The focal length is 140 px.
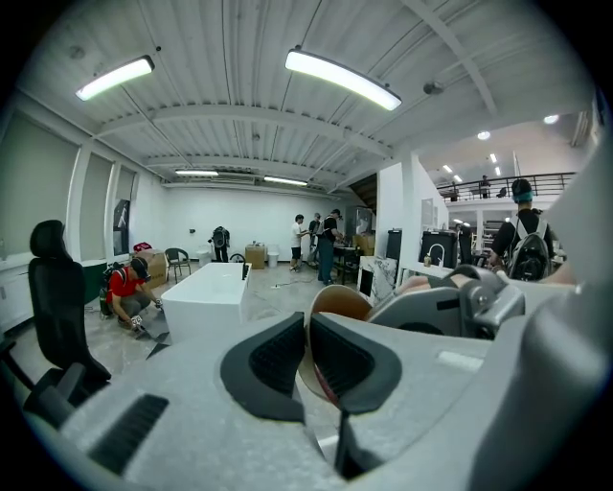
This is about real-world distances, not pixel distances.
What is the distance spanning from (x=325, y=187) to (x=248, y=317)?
4495 millimetres

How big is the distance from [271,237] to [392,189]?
3.809 meters

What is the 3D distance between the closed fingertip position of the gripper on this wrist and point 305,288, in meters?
2.978

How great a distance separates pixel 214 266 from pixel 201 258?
7.364 feet

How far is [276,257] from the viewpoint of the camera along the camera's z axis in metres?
4.565

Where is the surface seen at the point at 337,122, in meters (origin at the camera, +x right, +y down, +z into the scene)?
(0.501, -1.874, 1.886)

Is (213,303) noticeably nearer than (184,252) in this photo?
Yes

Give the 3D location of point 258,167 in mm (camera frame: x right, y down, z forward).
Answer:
(-1191, -1832, 3291)

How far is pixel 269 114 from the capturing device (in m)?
1.636

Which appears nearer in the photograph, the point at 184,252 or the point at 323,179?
the point at 184,252

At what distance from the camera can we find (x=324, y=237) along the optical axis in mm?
3135

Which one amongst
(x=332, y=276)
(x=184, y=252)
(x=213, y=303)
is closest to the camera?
(x=213, y=303)

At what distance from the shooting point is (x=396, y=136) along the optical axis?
6.410 ft

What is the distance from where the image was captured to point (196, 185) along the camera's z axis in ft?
12.409

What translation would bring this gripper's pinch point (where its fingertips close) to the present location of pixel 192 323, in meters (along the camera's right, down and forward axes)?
(-0.986, 0.667, 0.854)

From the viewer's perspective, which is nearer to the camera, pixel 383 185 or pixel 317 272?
pixel 383 185

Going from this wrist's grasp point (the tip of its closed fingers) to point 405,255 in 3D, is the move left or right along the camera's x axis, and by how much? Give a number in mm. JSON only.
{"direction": "right", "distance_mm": 1653}

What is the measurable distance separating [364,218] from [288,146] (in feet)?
8.938

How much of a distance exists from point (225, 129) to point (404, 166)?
3229 mm

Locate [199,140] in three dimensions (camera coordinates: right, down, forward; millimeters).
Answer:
(-2150, -2032, 2185)

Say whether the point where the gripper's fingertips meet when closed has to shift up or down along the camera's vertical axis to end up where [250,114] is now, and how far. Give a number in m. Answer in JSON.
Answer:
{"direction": "up", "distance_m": 1.803}

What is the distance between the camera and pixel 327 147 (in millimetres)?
2662

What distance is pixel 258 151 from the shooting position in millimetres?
2904

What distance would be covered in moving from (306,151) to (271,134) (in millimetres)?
881

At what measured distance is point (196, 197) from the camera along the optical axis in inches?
156.93

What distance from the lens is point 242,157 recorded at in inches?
122.49

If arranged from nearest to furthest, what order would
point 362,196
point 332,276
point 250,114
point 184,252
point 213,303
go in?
point 213,303, point 250,114, point 184,252, point 332,276, point 362,196
